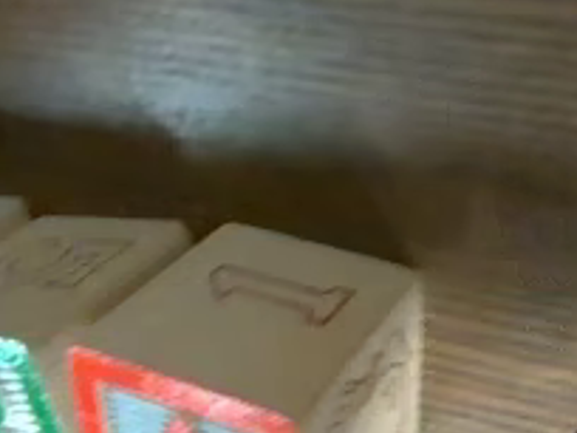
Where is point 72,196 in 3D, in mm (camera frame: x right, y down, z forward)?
(-31, -3, 147)

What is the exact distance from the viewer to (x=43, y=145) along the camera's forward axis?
14.5 centimetres

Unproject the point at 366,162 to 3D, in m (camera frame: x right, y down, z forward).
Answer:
(0.010, -0.007, 0.115)

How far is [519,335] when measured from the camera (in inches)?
4.48

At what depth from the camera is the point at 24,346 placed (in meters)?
0.114

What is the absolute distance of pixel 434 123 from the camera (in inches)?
4.20

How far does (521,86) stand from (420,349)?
3.9cm

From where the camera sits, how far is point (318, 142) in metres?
0.117

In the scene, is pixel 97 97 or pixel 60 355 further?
pixel 97 97

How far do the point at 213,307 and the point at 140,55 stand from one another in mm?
36

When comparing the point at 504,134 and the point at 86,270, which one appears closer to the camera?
the point at 504,134

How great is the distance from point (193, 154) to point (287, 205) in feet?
0.049

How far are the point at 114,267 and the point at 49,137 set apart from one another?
27 mm

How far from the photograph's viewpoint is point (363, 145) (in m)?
0.114

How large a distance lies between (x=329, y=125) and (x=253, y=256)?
0.020 metres

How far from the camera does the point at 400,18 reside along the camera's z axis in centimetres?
10.3

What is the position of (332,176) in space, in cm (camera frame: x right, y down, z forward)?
(0.6, -0.5, 11.8)

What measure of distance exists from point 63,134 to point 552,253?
2.92 inches

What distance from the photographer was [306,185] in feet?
0.398

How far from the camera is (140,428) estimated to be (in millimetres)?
109

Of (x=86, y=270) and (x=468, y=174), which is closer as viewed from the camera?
(x=468, y=174)
